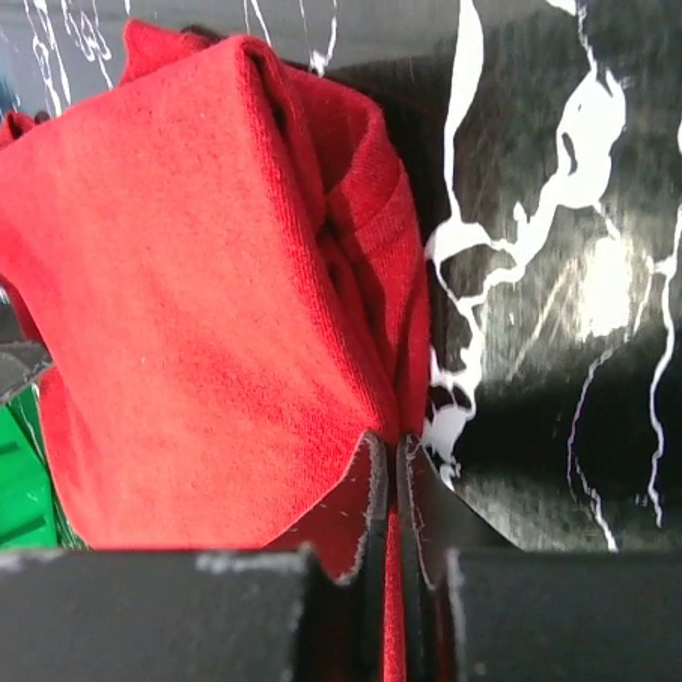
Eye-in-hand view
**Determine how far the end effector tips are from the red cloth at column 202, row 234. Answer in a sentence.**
The gap between the jaw tips and the red cloth at column 202, row 234 is about 7.1 centimetres.

